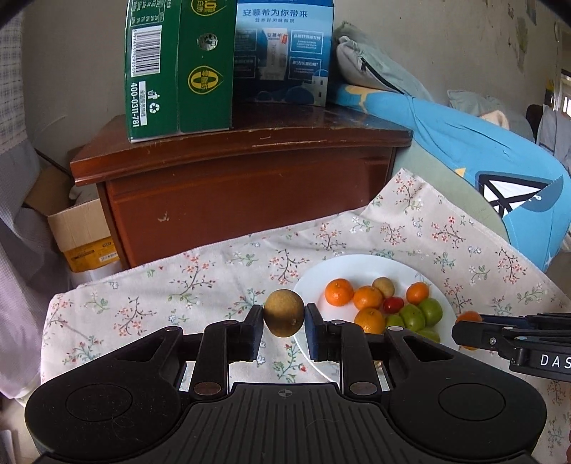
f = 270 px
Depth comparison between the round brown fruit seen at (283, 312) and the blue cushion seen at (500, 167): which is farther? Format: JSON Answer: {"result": "blue cushion"}
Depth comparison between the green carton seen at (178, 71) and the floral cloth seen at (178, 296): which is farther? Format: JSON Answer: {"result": "floral cloth"}
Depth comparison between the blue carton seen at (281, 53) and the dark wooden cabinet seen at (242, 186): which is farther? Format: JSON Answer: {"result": "blue carton"}
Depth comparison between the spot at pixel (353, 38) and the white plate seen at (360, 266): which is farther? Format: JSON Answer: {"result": "spot at pixel (353, 38)"}
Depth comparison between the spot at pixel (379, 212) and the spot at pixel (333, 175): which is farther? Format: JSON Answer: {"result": "spot at pixel (379, 212)"}
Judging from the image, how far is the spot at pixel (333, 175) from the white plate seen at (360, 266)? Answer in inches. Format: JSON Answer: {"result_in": 5.6}
